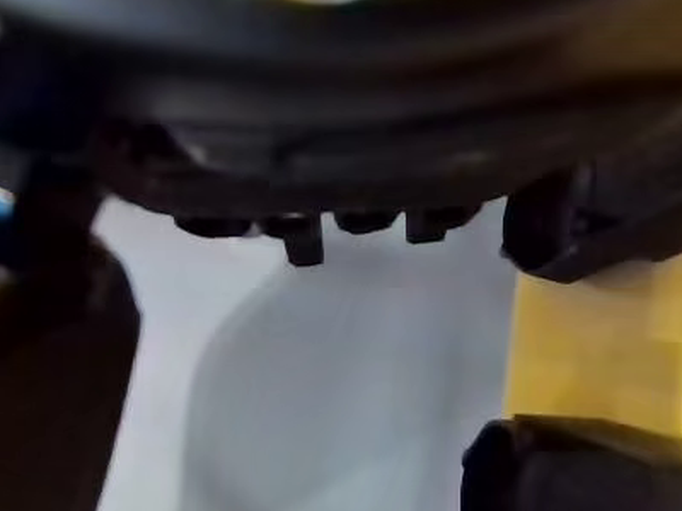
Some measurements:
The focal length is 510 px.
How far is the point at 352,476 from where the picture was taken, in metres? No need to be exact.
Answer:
0.66 metres.
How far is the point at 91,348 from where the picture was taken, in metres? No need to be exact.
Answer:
0.06 metres.
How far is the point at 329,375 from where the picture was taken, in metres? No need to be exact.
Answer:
0.68 metres.
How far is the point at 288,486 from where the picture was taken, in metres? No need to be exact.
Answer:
0.64 metres.
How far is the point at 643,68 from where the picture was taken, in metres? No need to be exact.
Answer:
0.06 metres.
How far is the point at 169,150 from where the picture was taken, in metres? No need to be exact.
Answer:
0.06 metres.
